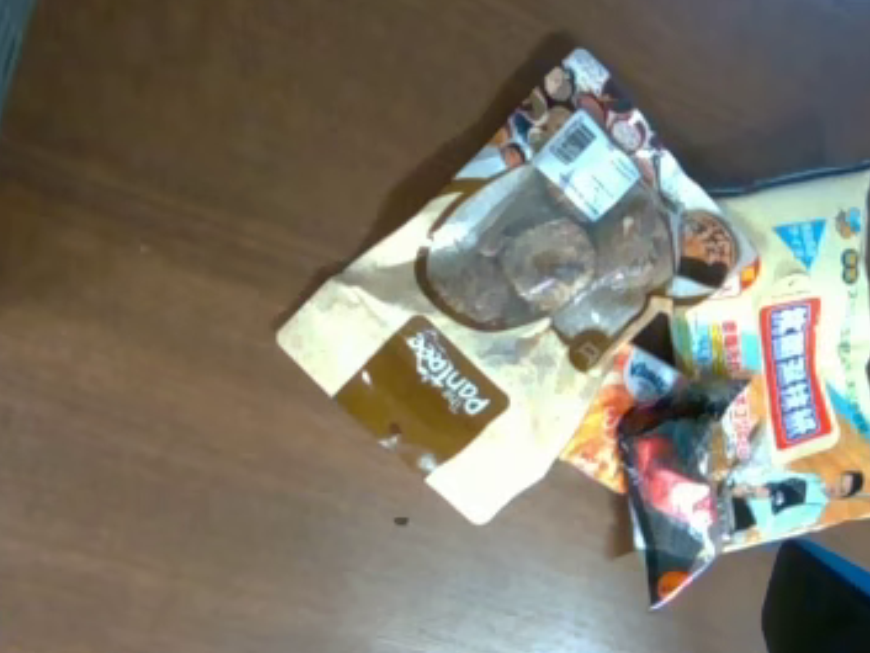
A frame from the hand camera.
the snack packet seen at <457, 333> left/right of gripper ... Right
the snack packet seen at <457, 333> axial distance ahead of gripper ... 298mm
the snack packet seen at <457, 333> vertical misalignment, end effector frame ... Down by 124mm
